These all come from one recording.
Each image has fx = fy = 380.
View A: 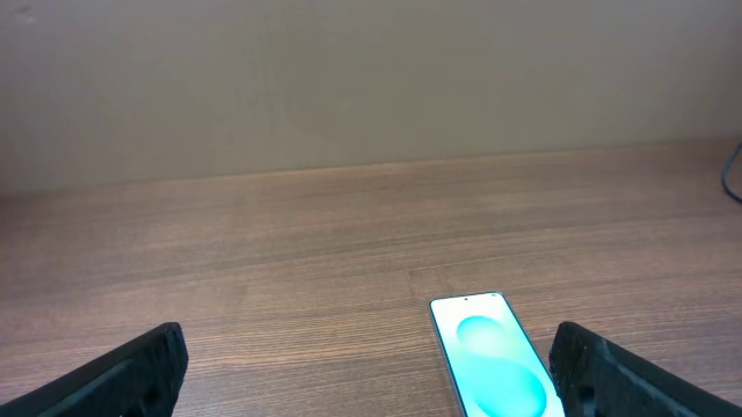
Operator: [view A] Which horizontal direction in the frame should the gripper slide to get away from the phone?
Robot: left
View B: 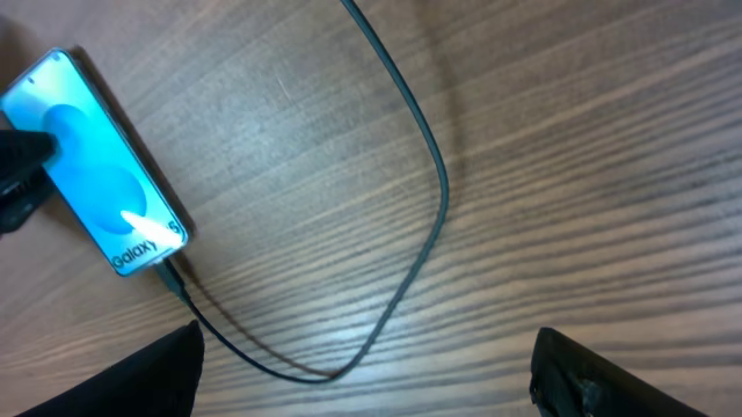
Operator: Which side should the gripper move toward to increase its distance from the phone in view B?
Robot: right
